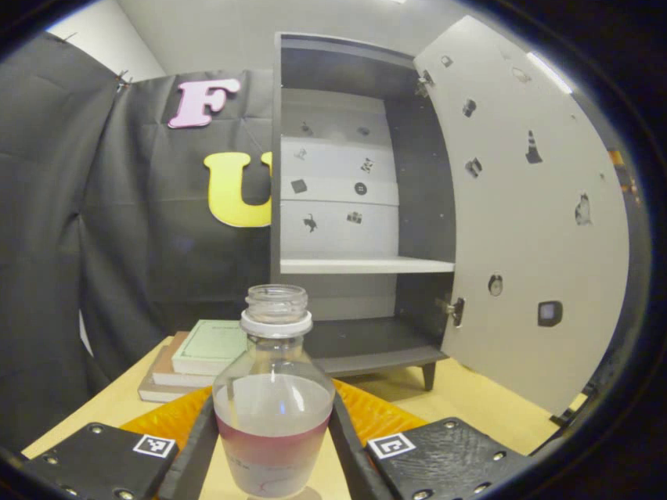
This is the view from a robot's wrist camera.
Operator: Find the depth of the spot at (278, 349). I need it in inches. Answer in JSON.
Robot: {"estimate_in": 3.9}
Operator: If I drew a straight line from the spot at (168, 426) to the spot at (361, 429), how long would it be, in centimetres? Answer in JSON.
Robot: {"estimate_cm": 9.0}
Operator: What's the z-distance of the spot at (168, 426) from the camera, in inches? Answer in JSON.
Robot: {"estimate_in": 2.7}
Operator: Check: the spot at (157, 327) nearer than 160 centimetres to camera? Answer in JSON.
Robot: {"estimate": true}
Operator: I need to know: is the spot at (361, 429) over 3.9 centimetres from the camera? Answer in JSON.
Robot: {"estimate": true}
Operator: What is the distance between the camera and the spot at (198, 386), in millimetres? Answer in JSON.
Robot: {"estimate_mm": 382}
